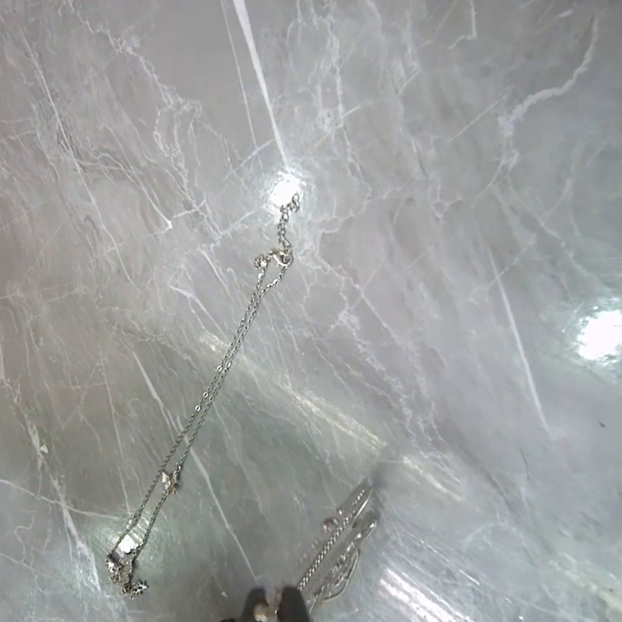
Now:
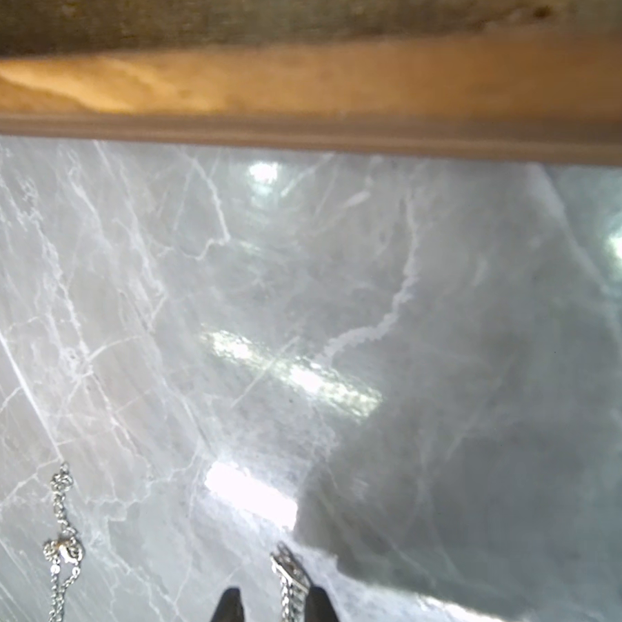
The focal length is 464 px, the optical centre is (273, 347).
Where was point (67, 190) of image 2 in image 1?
[361, 3]
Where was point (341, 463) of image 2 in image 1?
[518, 173]
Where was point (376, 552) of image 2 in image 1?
[528, 229]
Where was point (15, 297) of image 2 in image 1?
[292, 74]
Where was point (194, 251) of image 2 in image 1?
[447, 43]
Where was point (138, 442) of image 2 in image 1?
[367, 172]
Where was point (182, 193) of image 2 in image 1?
[449, 7]
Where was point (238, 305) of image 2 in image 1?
[470, 77]
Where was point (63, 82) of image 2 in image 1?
out of view
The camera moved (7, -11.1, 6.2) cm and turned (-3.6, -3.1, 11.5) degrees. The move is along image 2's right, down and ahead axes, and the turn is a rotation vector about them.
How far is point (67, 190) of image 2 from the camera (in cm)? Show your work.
Match in image 1: (361, 3)
Lens distortion: small, but non-square pixels can throw off triangulation
Estimated depth ≈ 11.7 cm
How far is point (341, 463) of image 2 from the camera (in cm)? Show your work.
Match in image 1: (518, 173)
Lens distortion: small, but non-square pixels can throw off triangulation
Estimated depth ≈ 10.0 cm
